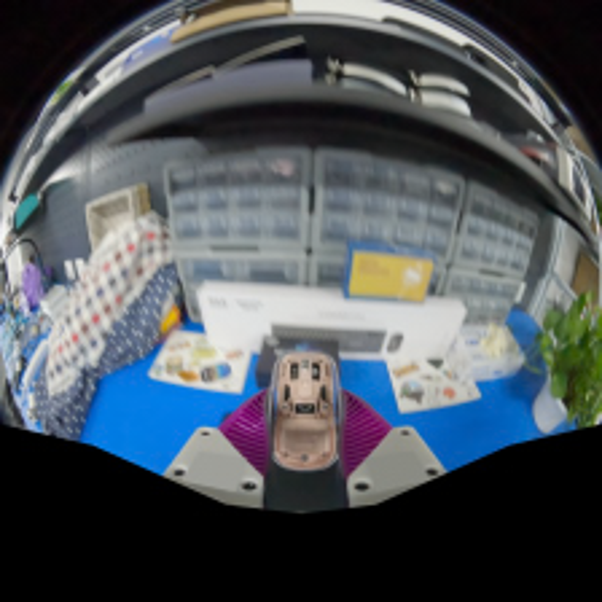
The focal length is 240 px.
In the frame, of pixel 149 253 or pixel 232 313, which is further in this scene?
pixel 149 253

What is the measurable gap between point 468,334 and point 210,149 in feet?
2.504

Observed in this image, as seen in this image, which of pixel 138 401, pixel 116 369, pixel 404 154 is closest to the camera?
pixel 138 401

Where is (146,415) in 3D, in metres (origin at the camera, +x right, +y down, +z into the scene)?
(-0.287, 0.213, 0.322)

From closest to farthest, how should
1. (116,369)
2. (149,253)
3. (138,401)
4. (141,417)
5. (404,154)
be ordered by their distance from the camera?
(141,417) < (138,401) < (116,369) < (404,154) < (149,253)

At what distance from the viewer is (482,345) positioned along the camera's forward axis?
0.396 metres

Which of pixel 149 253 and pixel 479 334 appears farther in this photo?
pixel 149 253

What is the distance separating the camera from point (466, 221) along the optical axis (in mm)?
360

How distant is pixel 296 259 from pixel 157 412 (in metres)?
0.398

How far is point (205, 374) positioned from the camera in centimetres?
42.4

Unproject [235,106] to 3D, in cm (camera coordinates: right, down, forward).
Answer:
(-8.0, -23.3, 19.9)

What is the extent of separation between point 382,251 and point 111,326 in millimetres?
549

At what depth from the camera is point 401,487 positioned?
0.054m

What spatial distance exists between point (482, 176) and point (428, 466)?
69.8cm

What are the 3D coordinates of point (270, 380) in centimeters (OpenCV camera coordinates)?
(-5.5, 13.9, 39.2)

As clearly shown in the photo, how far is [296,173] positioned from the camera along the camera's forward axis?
354 millimetres

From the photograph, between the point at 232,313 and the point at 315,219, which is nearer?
the point at 315,219

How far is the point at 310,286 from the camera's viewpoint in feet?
1.518

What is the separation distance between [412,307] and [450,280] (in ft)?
0.437

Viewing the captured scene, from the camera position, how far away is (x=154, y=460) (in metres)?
0.250

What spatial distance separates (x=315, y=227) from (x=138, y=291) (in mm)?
391

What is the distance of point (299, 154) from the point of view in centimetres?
33.2

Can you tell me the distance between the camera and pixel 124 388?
1.183 feet
